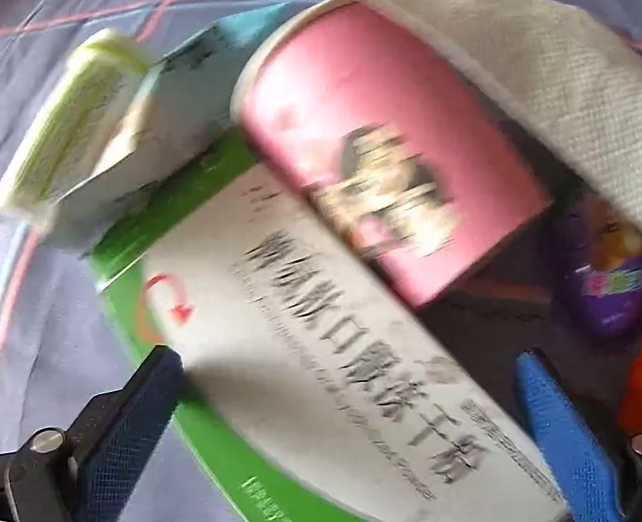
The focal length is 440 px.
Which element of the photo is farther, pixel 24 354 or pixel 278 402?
pixel 24 354

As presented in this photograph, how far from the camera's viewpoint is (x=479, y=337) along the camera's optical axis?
0.143 metres

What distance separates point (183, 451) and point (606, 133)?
0.602 feet

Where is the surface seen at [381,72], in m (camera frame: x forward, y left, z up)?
(0.117, -0.017, 0.054)

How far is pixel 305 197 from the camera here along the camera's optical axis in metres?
0.131

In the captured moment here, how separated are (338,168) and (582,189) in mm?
90

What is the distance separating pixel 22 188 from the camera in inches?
5.25

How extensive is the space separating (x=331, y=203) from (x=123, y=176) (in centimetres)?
6.7

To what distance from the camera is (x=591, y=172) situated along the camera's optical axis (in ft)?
0.385

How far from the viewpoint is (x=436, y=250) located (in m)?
0.111

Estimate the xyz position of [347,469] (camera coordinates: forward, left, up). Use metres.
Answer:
(0.099, -0.006, -0.051)

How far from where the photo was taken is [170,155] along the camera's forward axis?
133mm

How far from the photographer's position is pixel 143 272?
0.128 metres

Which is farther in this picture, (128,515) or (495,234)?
(128,515)

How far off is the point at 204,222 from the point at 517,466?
113mm

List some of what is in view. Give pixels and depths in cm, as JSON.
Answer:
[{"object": "purple pack", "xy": [606, 272], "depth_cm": 12.4}, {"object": "white napkin", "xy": [555, 74], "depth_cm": 12.4}, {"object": "pink paper cup", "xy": [378, 144], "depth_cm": 11.6}]

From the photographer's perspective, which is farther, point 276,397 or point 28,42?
point 28,42

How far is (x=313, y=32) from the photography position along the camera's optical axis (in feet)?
0.400
